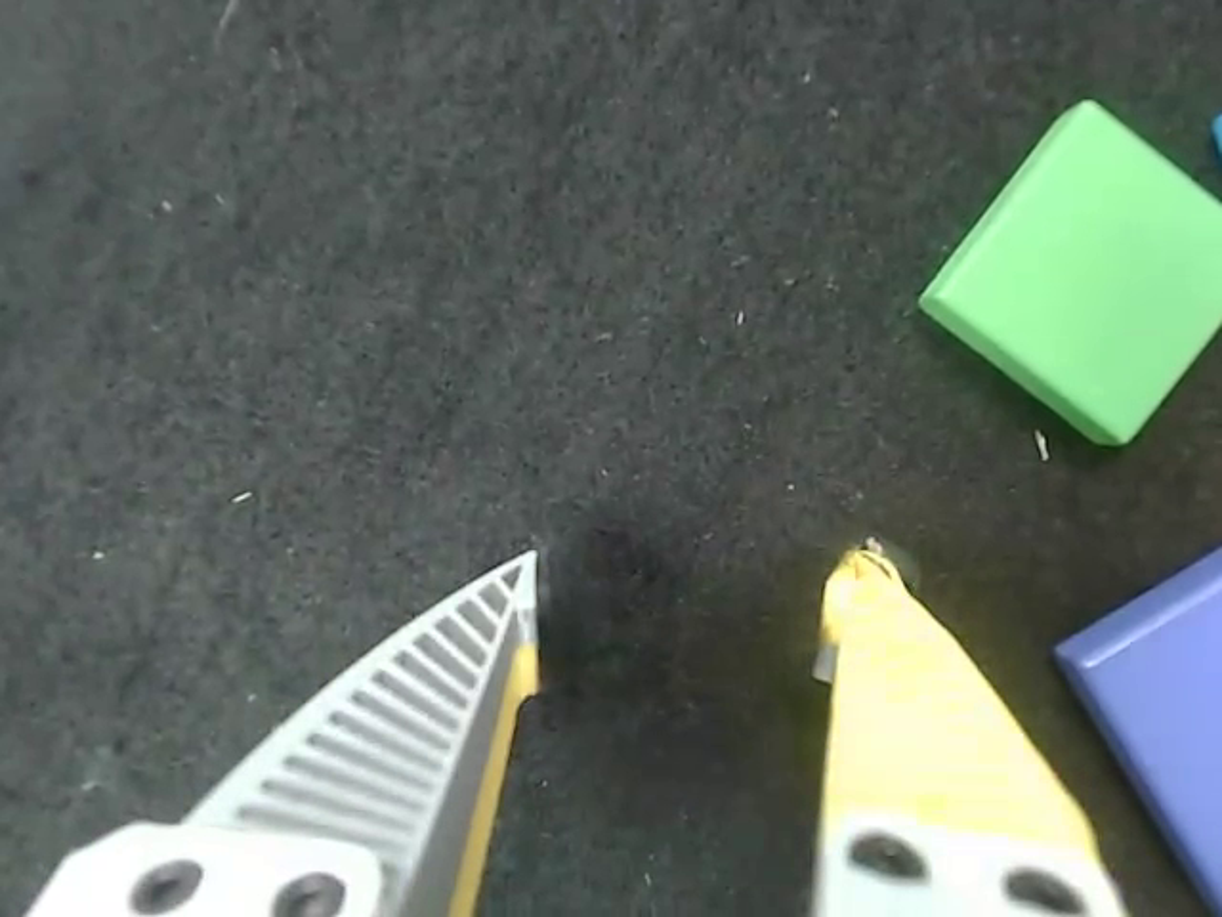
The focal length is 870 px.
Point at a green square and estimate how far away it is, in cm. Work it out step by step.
Position in the image: (1089, 268)
Endpoints: (1015, 381), (1179, 170)
Span in the image = √((1179 - 1015)² + (381 - 170)²) = 267 px
True span ≈ 3.5 cm
Depth = focal length · true span / span in the image = 870 · 3.5 / 267 = 11.4 cm
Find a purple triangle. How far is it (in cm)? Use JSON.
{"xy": [1165, 690], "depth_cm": 12.6}
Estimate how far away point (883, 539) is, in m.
0.13
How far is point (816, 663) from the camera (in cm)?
13.0
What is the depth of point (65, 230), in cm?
13.1
